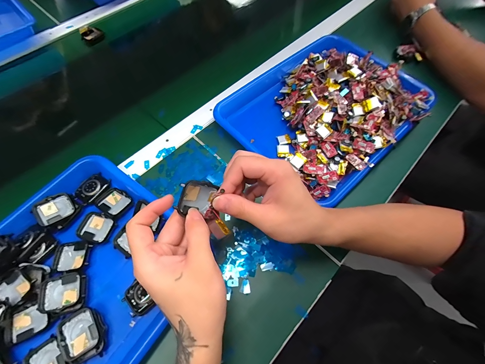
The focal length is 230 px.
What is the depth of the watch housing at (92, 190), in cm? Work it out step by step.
Opposite edges: (78, 199), (104, 177)
True size ≈ 4.9 cm
Size in pixels = √((104 - 78)² + (199 - 177)²) = 34 px
Depth = focal length · true size / size in pixels = 230 · 4.9 / 34 = 33.1 cm
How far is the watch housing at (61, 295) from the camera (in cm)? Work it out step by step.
Opposite edges: (38, 293), (85, 293)
True size ≈ 5.5 cm
Size in pixels = 85 - 38 = 47 px
Depth = focal length · true size / size in pixels = 230 · 5.5 / 47 = 26.9 cm
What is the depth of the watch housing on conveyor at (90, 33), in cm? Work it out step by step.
Opposite edges: (79, 33), (104, 33)
True size ≈ 5.6 cm
Size in pixels = 104 - 79 = 25 px
Depth = focal length · true size / size in pixels = 230 · 5.6 / 25 = 51.5 cm
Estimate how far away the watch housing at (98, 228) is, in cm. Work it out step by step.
Opposite edges: (103, 215), (88, 242)
True size ≈ 4.2 cm
Size in pixels = √((103 - 88)² + (242 - 215)²) = 31 px
Depth = focal length · true size / size in pixels = 230 · 4.2 / 31 = 31.2 cm
